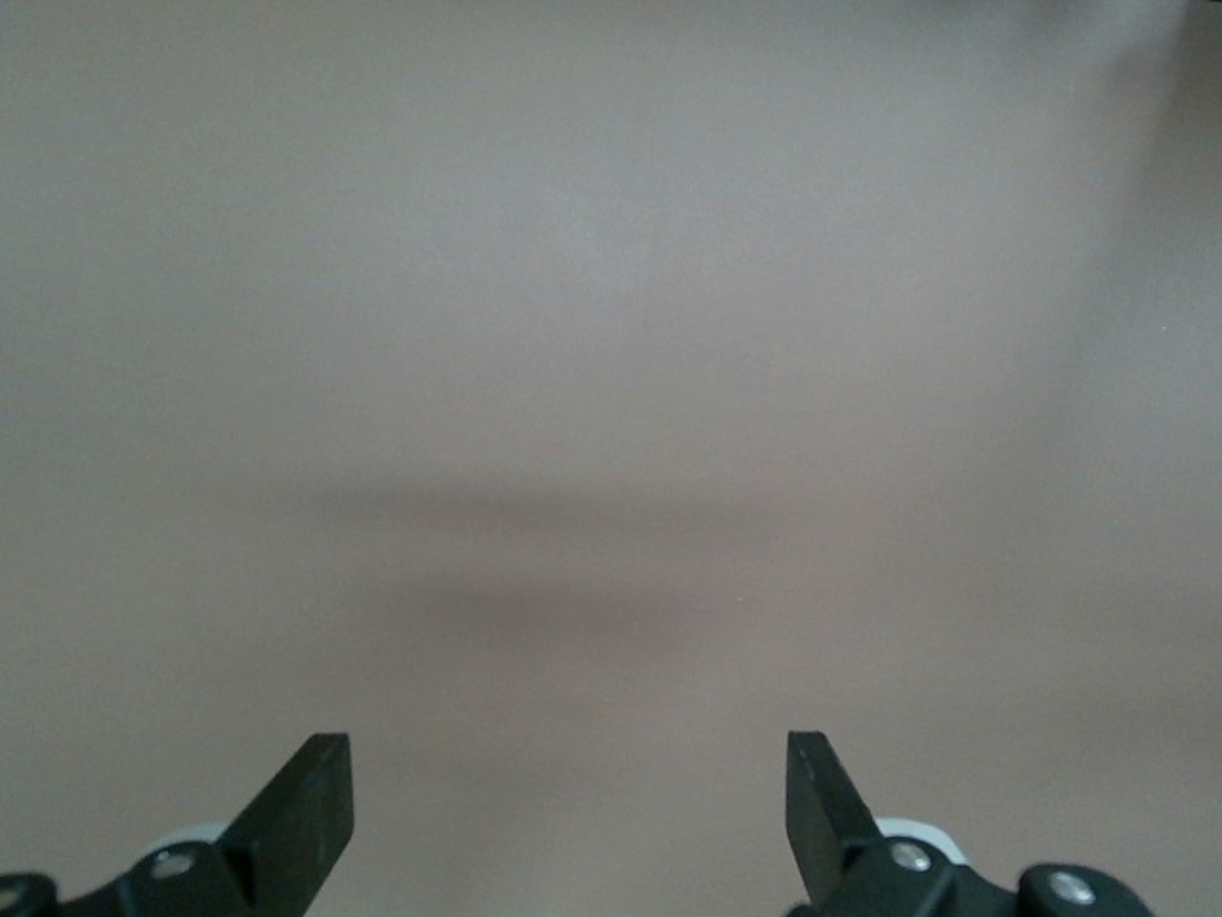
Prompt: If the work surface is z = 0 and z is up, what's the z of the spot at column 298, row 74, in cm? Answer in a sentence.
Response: It's 0.0 centimetres up.

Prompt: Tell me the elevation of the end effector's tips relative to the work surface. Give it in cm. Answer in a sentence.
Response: I'd estimate 39.6 centimetres.

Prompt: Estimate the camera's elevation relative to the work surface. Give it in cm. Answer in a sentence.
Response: The camera is at 54.9 centimetres.

